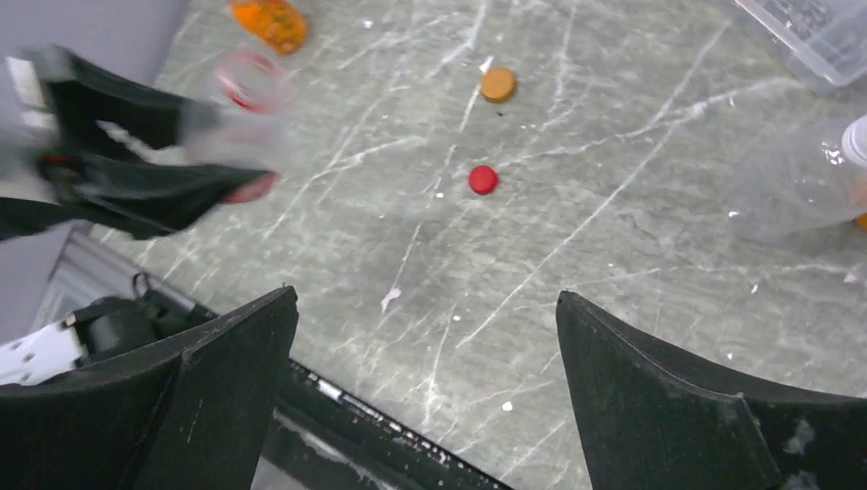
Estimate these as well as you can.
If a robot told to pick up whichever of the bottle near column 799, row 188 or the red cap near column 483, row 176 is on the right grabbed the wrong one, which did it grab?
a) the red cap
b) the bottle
a
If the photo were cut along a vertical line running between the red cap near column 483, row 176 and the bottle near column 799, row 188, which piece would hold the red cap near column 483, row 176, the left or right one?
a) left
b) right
a
